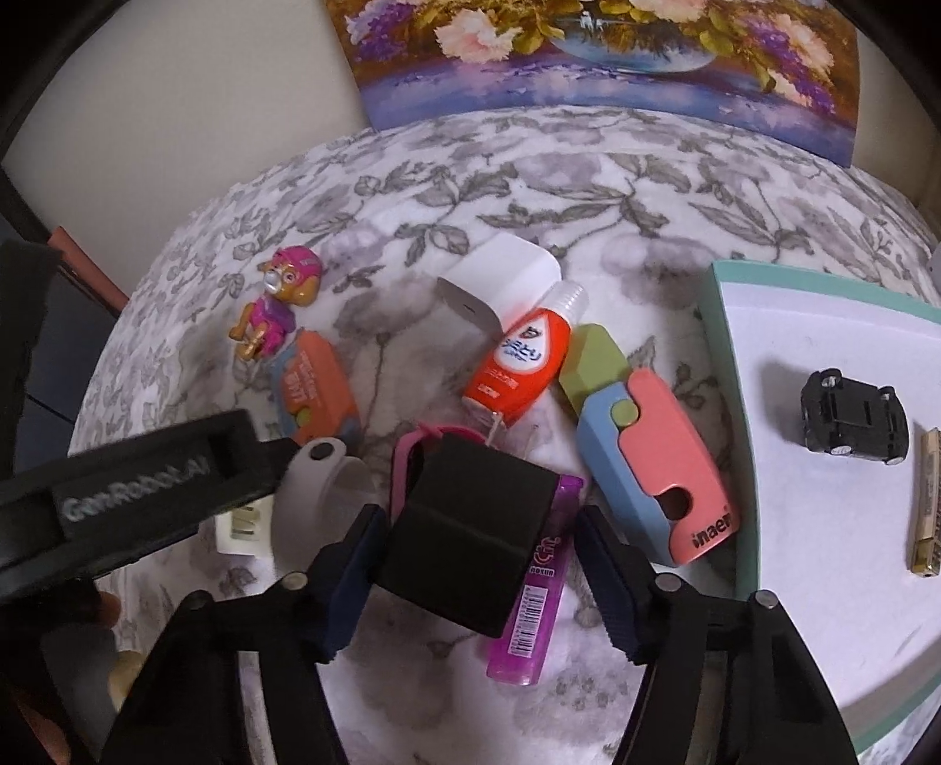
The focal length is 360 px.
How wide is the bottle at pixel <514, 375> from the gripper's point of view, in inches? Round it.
I'd say 1 inch.
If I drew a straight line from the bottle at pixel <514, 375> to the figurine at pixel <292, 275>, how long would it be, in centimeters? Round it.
I'd say 16 centimeters.
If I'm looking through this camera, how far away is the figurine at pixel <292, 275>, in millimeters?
195 millimeters.
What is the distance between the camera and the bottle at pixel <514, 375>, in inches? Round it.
Roughly 5 inches.
